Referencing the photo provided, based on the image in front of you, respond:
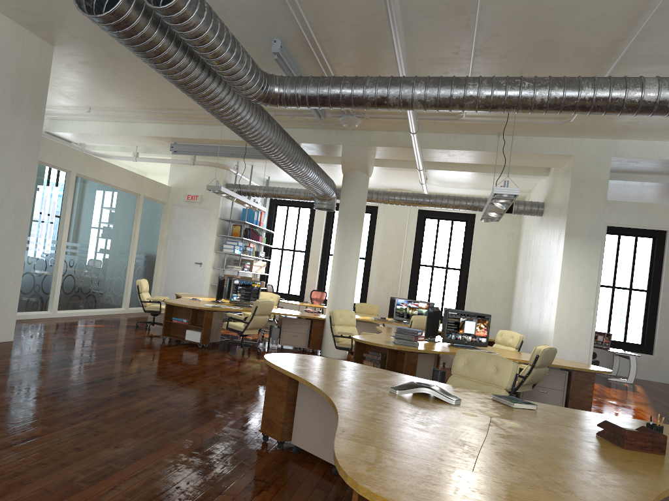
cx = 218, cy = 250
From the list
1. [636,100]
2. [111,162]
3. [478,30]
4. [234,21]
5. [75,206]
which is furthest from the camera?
[111,162]

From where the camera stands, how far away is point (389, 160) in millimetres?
13486

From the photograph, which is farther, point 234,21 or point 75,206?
point 75,206

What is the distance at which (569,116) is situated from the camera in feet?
28.8

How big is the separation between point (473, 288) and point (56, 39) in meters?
13.3

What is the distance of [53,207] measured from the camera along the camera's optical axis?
38.2 feet

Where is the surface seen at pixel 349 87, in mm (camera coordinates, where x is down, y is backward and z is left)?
(-1730, -6123, -1385)

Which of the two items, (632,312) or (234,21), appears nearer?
(234,21)

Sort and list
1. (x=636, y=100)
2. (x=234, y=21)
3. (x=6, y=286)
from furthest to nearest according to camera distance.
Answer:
(x=6, y=286) → (x=234, y=21) → (x=636, y=100)

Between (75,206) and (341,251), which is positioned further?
(75,206)

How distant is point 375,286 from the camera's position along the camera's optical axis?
57.5 feet

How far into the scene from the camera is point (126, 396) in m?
6.14

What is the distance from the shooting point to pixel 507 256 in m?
16.3

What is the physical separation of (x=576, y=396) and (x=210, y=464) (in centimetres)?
635

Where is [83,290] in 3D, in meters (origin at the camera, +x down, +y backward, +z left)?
(0.90, -12.94, 3.01)

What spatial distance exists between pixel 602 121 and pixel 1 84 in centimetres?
883

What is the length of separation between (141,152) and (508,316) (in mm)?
11191

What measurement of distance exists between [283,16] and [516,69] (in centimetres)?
309

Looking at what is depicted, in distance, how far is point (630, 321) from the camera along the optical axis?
74.8 feet

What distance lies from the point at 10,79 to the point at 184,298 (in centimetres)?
561

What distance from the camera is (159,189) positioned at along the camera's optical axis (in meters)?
15.5

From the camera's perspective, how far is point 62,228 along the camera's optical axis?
11.9 m

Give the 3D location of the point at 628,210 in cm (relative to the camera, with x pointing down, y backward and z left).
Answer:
(-66, -948, -670)
